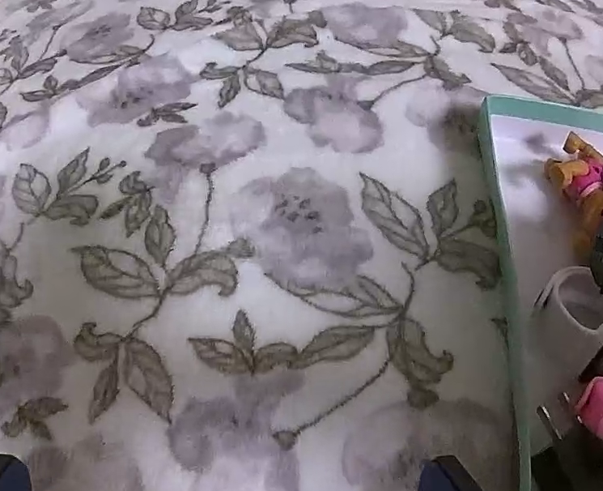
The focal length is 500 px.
Estimate, in the real 3D scene, the distance from pixel column 401, row 368 to pixel column 554, row 108. [centimeters]
Answer: 17.5 centimetres
Could you estimate how much farther pixel column 382, row 25 is from the camera than pixel column 554, row 108, in centimeters?
Answer: 7.6 centimetres
How much distance separates the camera from pixel column 401, row 368, in centimeters?
Answer: 20.8 centimetres
Estimate the real-world distance between pixel column 171, row 461 and pixel column 597, row 349. [centimeters]
Answer: 18.3 centimetres
